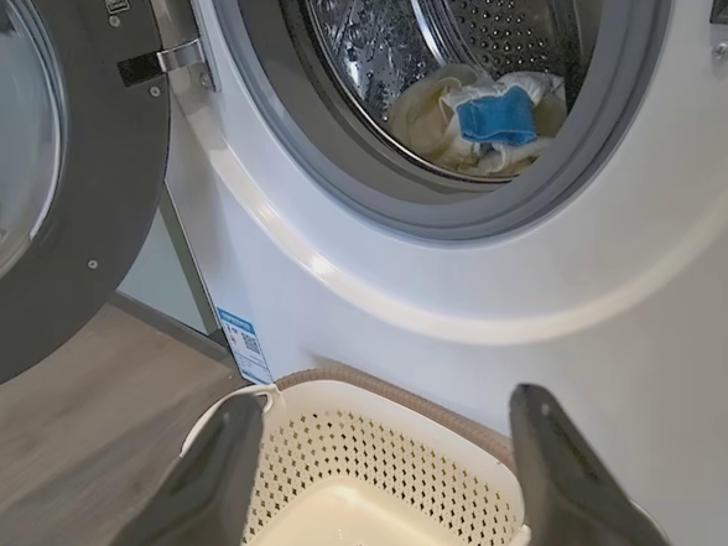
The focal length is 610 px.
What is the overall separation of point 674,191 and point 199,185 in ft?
1.40

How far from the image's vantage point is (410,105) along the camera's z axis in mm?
621

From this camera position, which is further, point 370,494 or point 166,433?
point 166,433

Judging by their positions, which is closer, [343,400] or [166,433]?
[343,400]

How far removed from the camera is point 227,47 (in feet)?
1.58

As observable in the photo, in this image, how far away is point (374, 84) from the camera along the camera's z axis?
651 millimetres

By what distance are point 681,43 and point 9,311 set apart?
0.49 meters

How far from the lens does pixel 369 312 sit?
52.5cm

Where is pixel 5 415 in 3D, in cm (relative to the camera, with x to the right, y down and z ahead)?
(-51.3, 20.3, 85.7)

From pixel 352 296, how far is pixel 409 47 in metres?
0.32

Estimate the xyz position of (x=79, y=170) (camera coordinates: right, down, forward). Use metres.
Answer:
(-0.215, -0.077, 0.470)

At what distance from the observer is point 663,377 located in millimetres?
357

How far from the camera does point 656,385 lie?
1.192ft

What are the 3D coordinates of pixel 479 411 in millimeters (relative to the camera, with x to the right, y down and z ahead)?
(96, 116, 495)

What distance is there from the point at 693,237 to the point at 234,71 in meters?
0.36

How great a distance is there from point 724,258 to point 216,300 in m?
0.56

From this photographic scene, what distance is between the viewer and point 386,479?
2.000 feet

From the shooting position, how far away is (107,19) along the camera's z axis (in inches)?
17.65

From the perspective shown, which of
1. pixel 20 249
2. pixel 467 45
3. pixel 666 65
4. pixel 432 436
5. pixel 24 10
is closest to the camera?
pixel 666 65

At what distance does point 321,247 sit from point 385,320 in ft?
0.29

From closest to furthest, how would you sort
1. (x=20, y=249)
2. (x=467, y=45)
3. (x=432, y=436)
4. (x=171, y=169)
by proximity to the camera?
(x=20, y=249)
(x=432, y=436)
(x=171, y=169)
(x=467, y=45)

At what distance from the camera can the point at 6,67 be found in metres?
0.43
